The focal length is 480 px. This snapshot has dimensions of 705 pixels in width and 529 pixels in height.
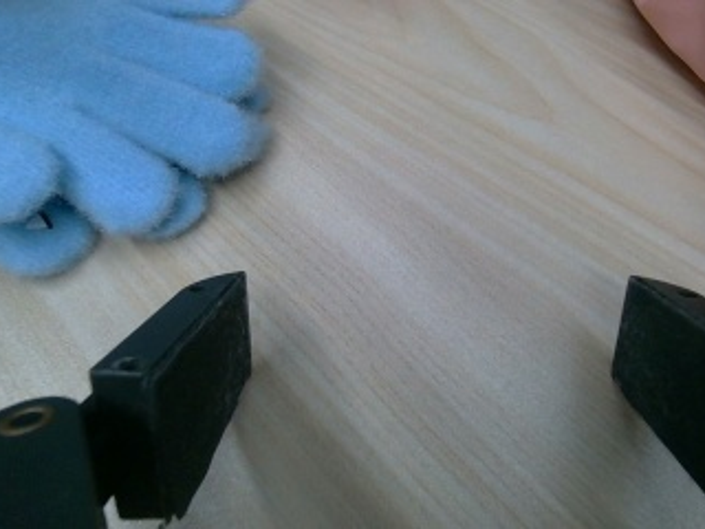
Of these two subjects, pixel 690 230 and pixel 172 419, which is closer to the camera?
pixel 172 419

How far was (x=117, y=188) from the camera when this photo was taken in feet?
0.38

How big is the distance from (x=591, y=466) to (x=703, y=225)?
70 mm

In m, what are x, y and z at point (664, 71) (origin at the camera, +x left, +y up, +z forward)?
(-0.098, 0.061, 0.143)

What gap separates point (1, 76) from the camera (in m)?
0.12

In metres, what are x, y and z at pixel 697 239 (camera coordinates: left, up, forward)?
(-0.086, 0.006, 0.113)

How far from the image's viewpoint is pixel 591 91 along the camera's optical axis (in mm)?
141

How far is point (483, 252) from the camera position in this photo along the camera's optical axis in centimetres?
11.5

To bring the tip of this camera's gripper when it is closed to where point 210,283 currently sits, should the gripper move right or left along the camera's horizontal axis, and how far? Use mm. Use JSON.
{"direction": "left", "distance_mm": 40}

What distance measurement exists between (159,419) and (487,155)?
0.10 m

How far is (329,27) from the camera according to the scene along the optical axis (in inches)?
6.35

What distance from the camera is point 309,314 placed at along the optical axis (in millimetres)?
110

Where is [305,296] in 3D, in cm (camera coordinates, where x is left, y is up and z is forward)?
(1.1, -0.7, 11.2)

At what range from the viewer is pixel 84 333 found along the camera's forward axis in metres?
0.11

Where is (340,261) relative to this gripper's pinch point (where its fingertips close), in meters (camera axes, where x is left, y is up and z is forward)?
(0.019, 0.007, 0.005)

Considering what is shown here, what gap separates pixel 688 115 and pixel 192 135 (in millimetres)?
139

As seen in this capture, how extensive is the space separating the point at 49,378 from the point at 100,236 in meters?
0.04

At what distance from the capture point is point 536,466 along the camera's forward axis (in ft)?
0.30

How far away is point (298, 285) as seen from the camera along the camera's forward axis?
0.11 meters

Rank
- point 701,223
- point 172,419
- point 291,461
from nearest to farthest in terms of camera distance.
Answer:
point 172,419, point 291,461, point 701,223

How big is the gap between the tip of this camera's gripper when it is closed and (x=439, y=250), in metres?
0.01

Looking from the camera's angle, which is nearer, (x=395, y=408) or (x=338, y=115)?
(x=395, y=408)

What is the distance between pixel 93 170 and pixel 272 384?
0.07 metres

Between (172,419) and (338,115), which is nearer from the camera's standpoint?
(172,419)

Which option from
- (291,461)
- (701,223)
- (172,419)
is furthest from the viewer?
(701,223)

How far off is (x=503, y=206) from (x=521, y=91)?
0.146 ft

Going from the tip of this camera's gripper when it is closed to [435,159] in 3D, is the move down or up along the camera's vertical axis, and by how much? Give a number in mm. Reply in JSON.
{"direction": "up", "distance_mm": 35}
